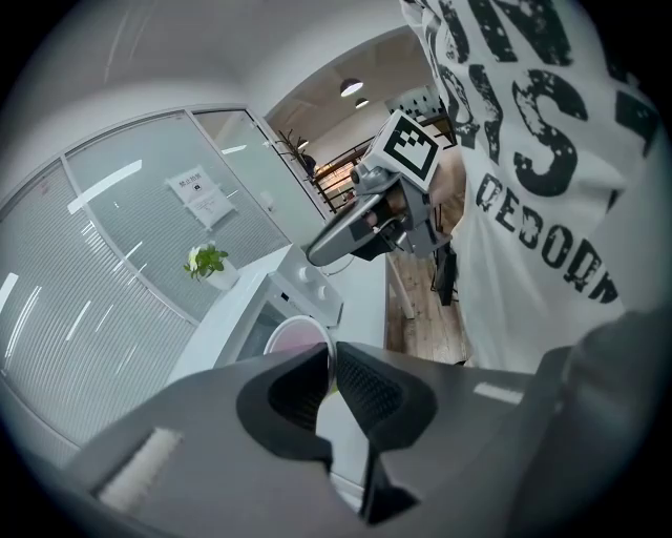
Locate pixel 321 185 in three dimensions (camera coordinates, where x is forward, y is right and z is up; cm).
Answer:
(211.4, -16.3, 115.7)

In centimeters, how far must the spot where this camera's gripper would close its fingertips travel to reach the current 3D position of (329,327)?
37.9

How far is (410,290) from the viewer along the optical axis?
121.8cm

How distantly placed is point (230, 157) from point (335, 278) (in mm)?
1629

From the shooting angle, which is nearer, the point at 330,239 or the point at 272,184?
the point at 330,239

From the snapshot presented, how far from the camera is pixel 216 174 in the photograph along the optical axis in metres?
1.040

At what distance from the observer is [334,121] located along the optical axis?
261.6 cm

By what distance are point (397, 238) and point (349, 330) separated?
1.048 ft

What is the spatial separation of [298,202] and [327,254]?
2047 mm

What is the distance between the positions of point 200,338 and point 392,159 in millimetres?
507

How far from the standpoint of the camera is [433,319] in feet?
3.122

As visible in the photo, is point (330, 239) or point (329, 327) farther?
point (329, 327)

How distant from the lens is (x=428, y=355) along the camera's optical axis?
2.670 ft

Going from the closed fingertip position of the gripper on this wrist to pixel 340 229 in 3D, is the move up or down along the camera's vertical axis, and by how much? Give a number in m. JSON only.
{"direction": "up", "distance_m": 0.091}

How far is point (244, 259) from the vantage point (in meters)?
1.155

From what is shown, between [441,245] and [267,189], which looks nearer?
[441,245]

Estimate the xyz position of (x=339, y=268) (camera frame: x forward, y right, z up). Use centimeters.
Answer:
(65.0, 2.7, -1.0)

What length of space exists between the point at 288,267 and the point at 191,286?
90.2cm

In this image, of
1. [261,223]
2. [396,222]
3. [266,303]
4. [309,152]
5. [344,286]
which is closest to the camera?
[396,222]

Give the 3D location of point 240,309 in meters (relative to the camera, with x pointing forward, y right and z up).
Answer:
(0.273, -0.177, -0.084)

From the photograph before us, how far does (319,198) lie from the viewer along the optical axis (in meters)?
2.283

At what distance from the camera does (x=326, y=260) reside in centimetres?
17.5

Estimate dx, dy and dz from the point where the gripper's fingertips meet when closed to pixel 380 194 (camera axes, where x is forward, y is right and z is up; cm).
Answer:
(4.3, 4.1, 12.8)

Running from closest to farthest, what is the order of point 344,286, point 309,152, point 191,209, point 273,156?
1. point 344,286
2. point 191,209
3. point 273,156
4. point 309,152

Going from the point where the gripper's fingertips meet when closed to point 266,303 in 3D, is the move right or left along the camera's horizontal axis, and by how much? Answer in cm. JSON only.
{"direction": "left", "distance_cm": 14.9}

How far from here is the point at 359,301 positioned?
1.552 ft

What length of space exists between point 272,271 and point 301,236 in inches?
64.90
